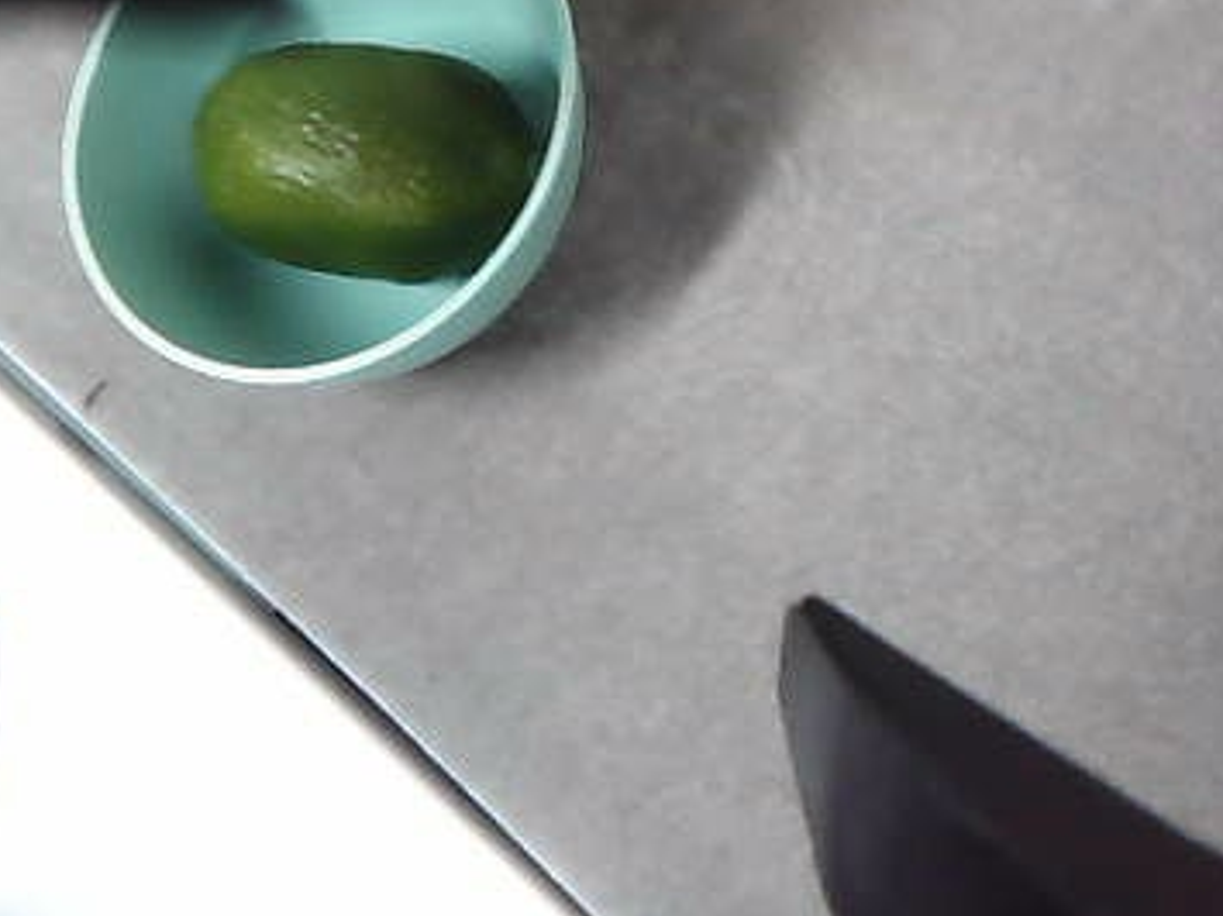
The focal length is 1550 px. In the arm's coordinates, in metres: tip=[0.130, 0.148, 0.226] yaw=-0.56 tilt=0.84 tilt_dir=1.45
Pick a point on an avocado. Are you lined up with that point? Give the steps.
Avocado: pixel (366, 160)
Spot straight below the gripper: (849, 796)
Error right in the picture ≈ -0.078 m
Error up in the picture ≈ 0.127 m
Picture right, in the arm's axes = (cos(yaw), sin(yaw)) = (cos(-0.56), sin(-0.56)) = (0.847, -0.531)
Picture up, in the arm's axes = (-sin(yaw), cos(yaw)) = (0.531, 0.847)
Move = error right * picture right + error up * picture up = -0.078 * (0.847, -0.531) + 0.127 * (0.531, 0.847) = (0.001, 0.149) m
Goal = tip + move = (0.130, 0.148) + (0.001, 0.149) = (0.131, 0.297) m
Length of the move = sqrt(0.001^2 + 0.149^2) = 0.149 m
Lined up (within 0.02 m)? 0.149 >= 0.02, so no
